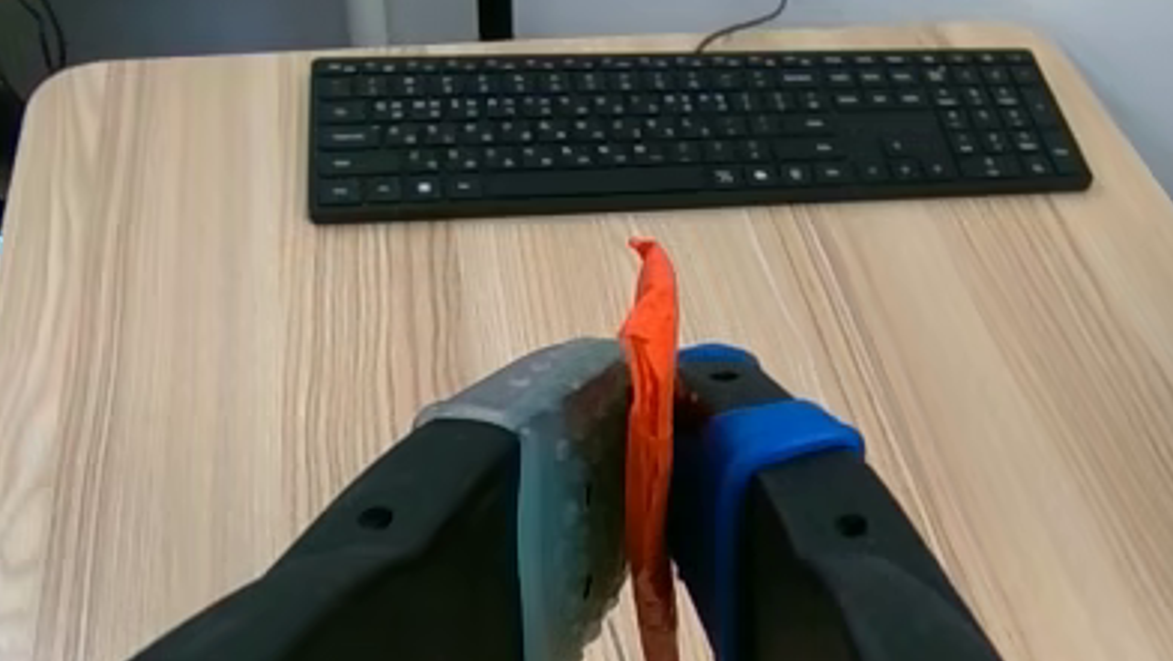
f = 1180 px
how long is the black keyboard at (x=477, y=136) 16.3 inches
